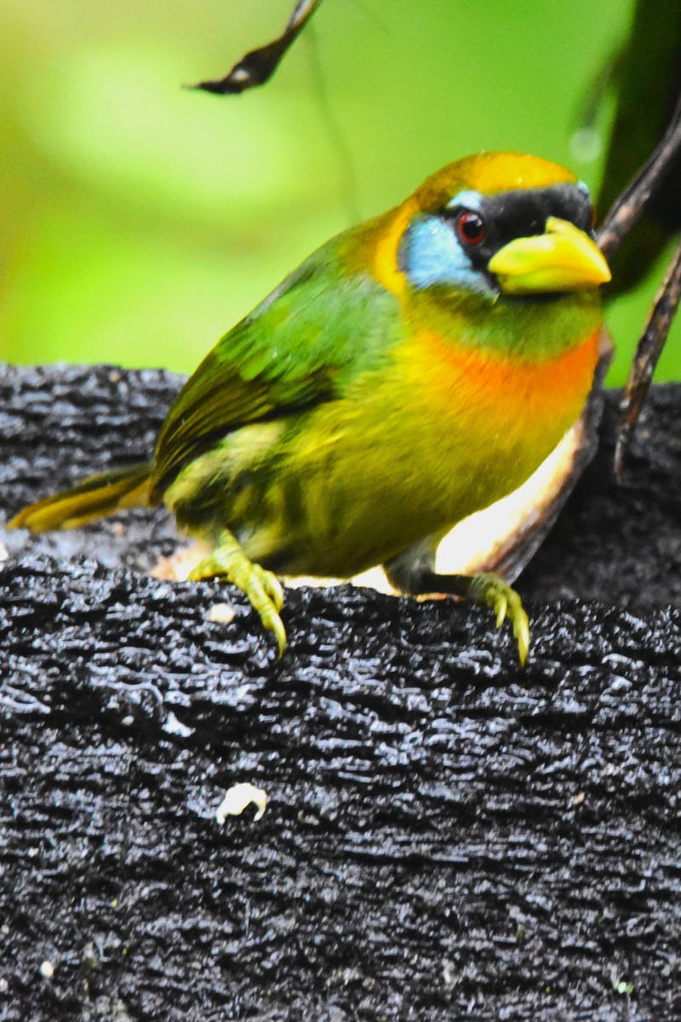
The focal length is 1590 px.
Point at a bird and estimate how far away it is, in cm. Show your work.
Position in the image: (382, 393)
Edges: (35, 531), (590, 225)
Size in pixels = √((590 − 35)² + (531 − 225)²) = 634 px
Physical size ≈ 13.0 cm
Depth = focal length × physical size ÷ size in pixels = 1590 × 13.0 ÷ 634 = 32.6 cm
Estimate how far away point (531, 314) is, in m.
0.314
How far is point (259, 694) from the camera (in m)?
0.297
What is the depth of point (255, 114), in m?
0.452
